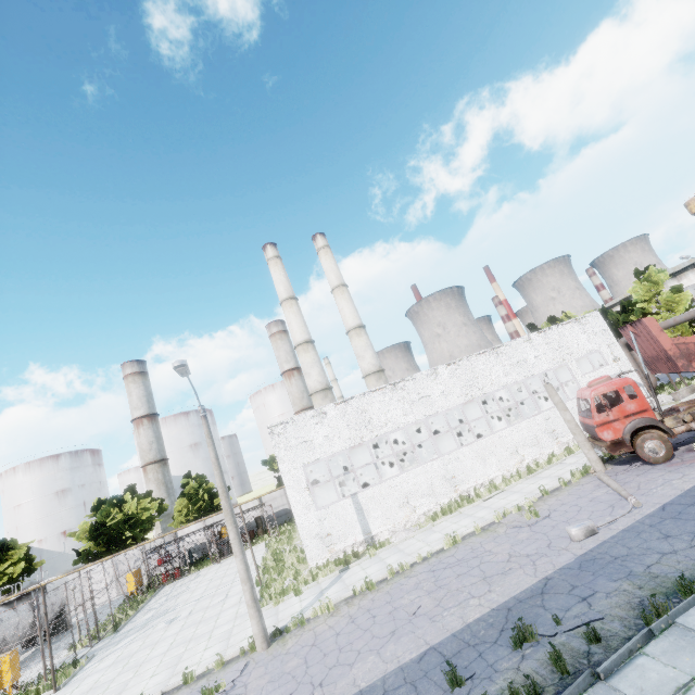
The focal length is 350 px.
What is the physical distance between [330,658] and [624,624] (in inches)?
299

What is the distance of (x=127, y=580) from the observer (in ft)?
95.3

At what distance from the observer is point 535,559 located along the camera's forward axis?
11.1 m

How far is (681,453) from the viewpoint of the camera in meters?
15.0

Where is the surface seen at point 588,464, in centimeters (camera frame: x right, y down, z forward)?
(1270, 616, 1834)

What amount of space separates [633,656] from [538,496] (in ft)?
34.8

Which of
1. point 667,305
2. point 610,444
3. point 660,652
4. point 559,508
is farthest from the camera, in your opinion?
point 667,305

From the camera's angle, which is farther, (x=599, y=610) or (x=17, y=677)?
(x=17, y=677)

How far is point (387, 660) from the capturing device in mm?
9016

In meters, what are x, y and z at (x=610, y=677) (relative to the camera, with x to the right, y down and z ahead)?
(4.72, 5.91, 6.23)

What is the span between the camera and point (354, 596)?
530 inches

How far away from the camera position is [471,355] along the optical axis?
78.2 ft

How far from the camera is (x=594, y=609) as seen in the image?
7.98 metres

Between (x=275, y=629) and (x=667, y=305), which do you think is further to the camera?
(x=667, y=305)

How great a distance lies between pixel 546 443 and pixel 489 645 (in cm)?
1747

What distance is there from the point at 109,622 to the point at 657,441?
32.8 m

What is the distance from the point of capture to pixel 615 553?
980 cm

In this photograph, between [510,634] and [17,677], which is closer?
[510,634]

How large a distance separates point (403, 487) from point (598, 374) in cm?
1701

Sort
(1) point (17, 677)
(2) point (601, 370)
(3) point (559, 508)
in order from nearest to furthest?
(3) point (559, 508), (1) point (17, 677), (2) point (601, 370)

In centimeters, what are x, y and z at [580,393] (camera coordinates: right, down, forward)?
(1162, 230, 1733)

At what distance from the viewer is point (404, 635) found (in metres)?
9.78

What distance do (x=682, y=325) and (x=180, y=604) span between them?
132ft
